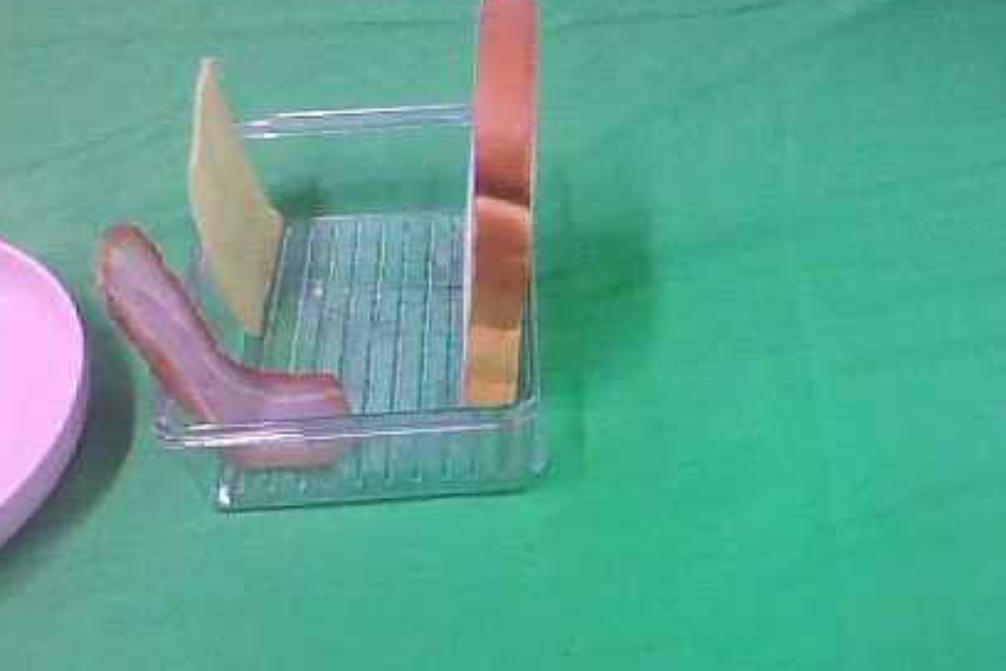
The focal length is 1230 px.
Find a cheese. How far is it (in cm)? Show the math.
Location: (233, 193)
Edge pixels: (203, 60), (262, 332)
Size in pixels = √((262 − 203)² + (332 − 60)²) = 278 px
Real size ≈ 10.9 cm
Depth = focal length × real size ÷ size in pixels = 1230 × 10.9 ÷ 278 = 48.2 cm
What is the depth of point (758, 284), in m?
0.529
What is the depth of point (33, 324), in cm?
50.4
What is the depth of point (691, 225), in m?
0.554
